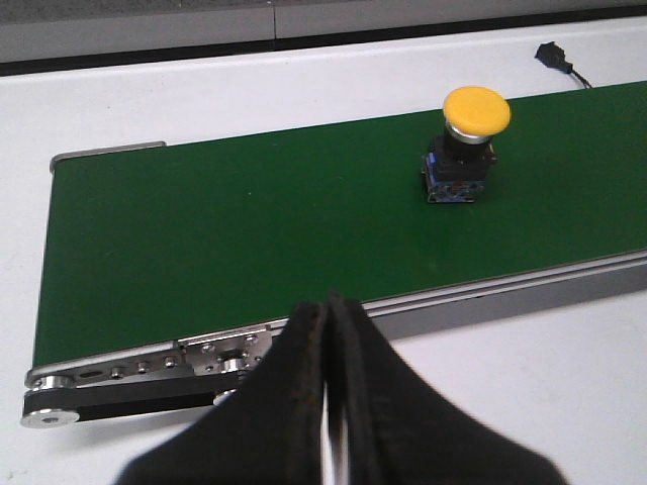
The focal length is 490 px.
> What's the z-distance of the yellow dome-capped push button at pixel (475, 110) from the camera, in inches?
11.1
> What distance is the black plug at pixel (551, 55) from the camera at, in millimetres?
522
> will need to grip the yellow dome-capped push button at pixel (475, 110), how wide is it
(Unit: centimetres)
3.7
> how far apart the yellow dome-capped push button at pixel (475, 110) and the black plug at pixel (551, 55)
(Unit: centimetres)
30.4
